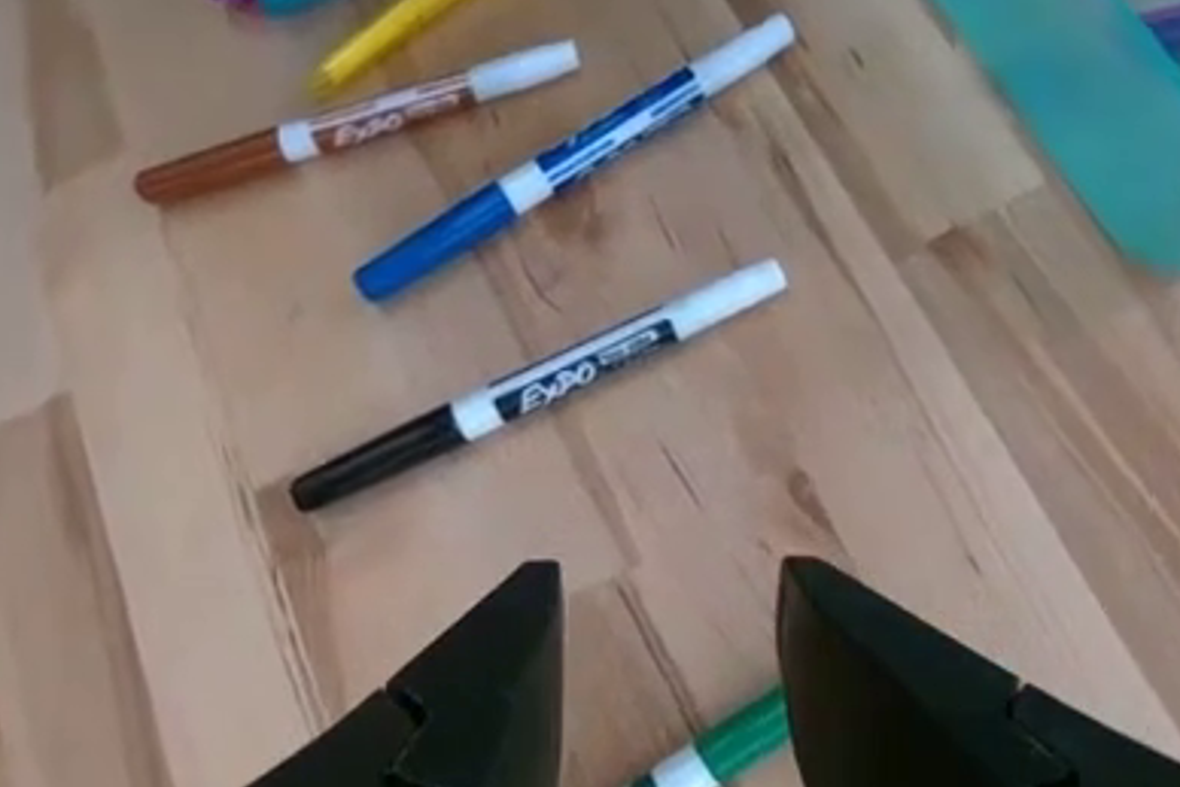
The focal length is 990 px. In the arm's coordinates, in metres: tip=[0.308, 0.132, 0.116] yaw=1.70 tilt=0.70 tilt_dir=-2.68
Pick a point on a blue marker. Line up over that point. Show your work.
Blue marker: at (661, 107)
Where the gripper would land: (780, 668)
Gap right in the picture ≈ -0.021 m
Gap up in the picture ≈ 0.145 m
Picture right, in the arm's axes = (cos(yaw), sin(yaw)) = (cos(1.70), sin(1.70)) = (-0.129, 0.992)
Picture up, in the arm's axes = (-sin(yaw), cos(yaw)) = (-0.992, -0.129)
Move = gap right × picture right + gap up × picture up = -0.021 × (-0.129, 0.992) + 0.145 × (-0.992, -0.129) = (-0.141, -0.040) m
Goal = tip + move = (0.308, 0.132) + (-0.141, -0.040) = (0.167, 0.092) m
Distance to move = √((-0.141)² + (-0.040)²) = 0.147 m
Lined up to begin with (within 0.02 m)? 0.147 ≥ 0.02, so no
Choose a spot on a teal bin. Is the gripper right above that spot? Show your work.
Teal bin: at (1160, 129)
Where the gripper would land: (780, 668)
Gap right in the picture ≈ 0.083 m
Gap up in the picture ≈ 0.097 m
Picture right, in the arm's axes = (cos(yaw), sin(yaw)) = (cos(1.70), sin(1.70)) = (-0.129, 0.992)
Picture up, in the arm's axes = (-sin(yaw), cos(yaw)) = (-0.992, -0.129)
Move = gap right × picture right + gap up × picture up = 0.083 × (-0.129, 0.992) + 0.097 × (-0.992, -0.129) = (-0.107, 0.070) m
Goal = tip + move = (0.308, 0.132) + (-0.107, 0.070) = (0.201, 0.202) m
Distance to move = √((-0.107)² + 0.070²) = 0.128 m
Lined up (within 0.02 m)? 0.128 ≥ 0.02, so no
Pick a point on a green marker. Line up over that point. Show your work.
Green marker: at (755, 733)
Where the gripper would land: (780, 668)
Gap right in the picture ≈ -0.005 m
Gap up in the picture ≈ -0.014 m
Picture right, in the arm's axes = (cos(yaw), sin(yaw)) = (cos(1.70), sin(1.70)) = (-0.129, 0.992)
Picture up, in the arm's axes = (-sin(yaw), cos(yaw)) = (-0.992, -0.129)
Move = gap right × picture right + gap up × picture up = -0.005 × (-0.129, 0.992) + (-0.014) × (-0.992, -0.129) = (0.015, -0.003) m
Goal = tip + move = (0.308, 0.132) + (0.015, -0.003) = (0.323, 0.129) m
Distance to move = √(0.015² + (-0.003)²) = 0.015 m
Lined up to begin with (within 0.02 m)? 0.015 < 0.02, so yes
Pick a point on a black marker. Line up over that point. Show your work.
Black marker: at (518, 396)
Where the gripper would land: (780, 668)
Gap right in the picture ≈ -0.059 m
Gap up in the picture ≈ 0.066 m
Picture right, in the arm's axes = (cos(yaw), sin(yaw)) = (cos(1.70), sin(1.70)) = (-0.129, 0.992)
Picture up, in the arm's axes = (-sin(yaw), cos(yaw)) = (-0.992, -0.129)
Move = gap right × picture right + gap up × picture up = -0.059 × (-0.129, 0.992) + 0.066 × (-0.992, -0.129) = (-0.058, -0.067) m
Goal = tip + move = (0.308, 0.132) + (-0.058, -0.067) = (0.250, 0.065) m
Distance to move = √((-0.058)² + (-0.067)²) = 0.089 m
Lined up to begin with (within 0.02 m)? 0.089 ≥ 0.02, so no
